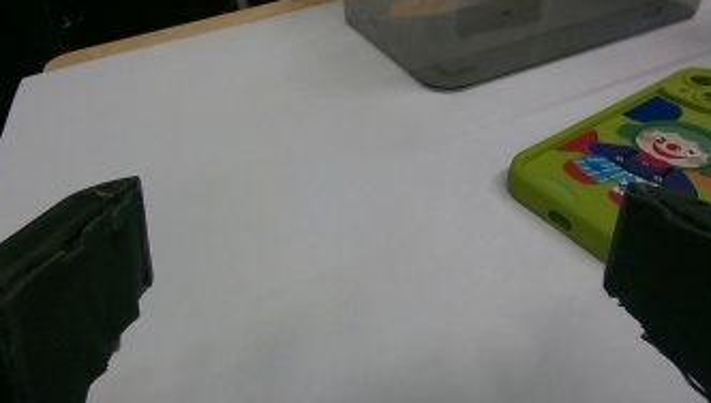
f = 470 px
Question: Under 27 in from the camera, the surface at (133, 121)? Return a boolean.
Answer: true

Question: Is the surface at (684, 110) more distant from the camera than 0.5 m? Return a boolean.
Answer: false

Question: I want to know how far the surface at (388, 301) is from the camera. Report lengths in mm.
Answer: 185 mm

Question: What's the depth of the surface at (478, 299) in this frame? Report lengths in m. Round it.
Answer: 0.18 m

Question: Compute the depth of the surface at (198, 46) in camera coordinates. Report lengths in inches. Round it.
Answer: 15 in

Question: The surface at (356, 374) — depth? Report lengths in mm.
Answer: 164 mm

